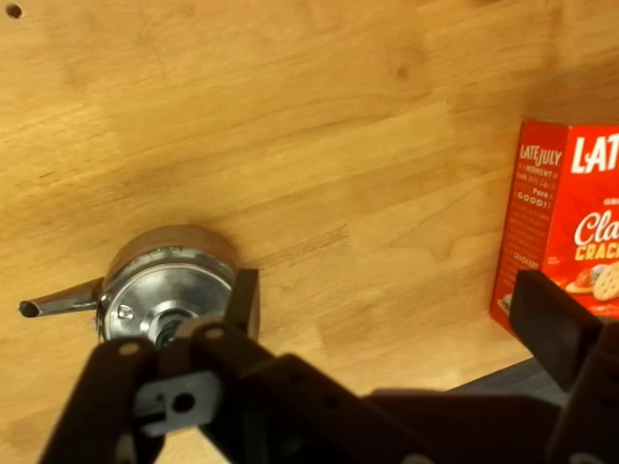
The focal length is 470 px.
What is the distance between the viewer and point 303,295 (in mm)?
433

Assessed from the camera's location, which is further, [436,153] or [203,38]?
[436,153]

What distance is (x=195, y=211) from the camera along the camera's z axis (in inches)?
15.20

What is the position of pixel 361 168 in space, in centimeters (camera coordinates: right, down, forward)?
(4.4, -5.5, 40.7)

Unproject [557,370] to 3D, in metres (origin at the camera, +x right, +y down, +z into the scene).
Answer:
(0.070, 0.039, 0.134)

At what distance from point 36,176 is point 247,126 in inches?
6.38

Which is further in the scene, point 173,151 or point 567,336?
point 173,151

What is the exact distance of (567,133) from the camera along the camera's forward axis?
0.377m

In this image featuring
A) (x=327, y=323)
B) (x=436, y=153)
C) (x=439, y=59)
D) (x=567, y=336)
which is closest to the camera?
(x=567, y=336)

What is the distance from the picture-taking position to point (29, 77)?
0.329m

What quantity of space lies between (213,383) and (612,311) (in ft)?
1.498

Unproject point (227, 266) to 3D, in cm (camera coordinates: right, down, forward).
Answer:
(-6.0, 2.5, 34.3)

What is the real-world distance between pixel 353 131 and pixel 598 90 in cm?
23.4

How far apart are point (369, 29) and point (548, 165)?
0.186m

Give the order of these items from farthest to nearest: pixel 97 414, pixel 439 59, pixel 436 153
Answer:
1. pixel 436 153
2. pixel 439 59
3. pixel 97 414

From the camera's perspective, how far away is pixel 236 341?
4.38 inches

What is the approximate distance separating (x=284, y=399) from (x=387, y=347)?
15.98 inches

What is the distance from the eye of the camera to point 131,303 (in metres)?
0.314

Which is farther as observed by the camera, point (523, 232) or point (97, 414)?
point (523, 232)

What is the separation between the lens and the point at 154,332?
0.315 m

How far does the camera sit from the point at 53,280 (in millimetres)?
377

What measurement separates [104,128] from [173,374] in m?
0.292

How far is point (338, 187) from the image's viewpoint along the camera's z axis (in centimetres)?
40.7
